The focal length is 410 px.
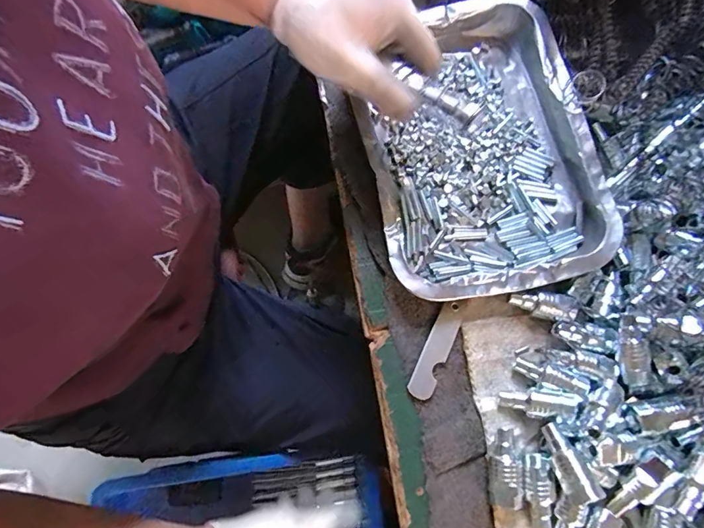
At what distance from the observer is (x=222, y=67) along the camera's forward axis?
0.539 metres

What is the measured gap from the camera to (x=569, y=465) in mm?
271

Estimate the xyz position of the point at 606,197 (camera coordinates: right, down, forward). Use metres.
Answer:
(0.201, -0.051, 0.330)

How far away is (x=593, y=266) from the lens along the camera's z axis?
1.057 feet

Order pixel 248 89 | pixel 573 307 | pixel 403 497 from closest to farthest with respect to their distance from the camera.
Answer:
pixel 403 497 → pixel 573 307 → pixel 248 89

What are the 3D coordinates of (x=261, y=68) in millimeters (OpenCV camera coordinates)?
(-113, -243, 534)

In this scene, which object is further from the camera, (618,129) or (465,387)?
(618,129)

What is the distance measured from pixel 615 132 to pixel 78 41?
40.0 centimetres

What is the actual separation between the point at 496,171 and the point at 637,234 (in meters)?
0.123

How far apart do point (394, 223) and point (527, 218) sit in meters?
0.118

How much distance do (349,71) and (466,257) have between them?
16.6cm

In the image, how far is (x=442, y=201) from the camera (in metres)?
0.351

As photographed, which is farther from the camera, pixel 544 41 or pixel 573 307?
pixel 544 41

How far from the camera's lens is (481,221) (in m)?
0.351

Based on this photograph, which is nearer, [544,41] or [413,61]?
[413,61]

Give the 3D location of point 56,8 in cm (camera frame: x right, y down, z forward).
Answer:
(-15.6, -13.4, 22.7)

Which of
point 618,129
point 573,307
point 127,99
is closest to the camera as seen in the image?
point 127,99

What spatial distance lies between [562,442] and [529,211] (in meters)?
0.184

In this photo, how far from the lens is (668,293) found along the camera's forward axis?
322mm

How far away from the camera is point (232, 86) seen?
1.785 ft

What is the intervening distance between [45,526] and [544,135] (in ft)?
1.637

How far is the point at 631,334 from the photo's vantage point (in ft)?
0.982

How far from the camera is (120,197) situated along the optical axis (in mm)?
242
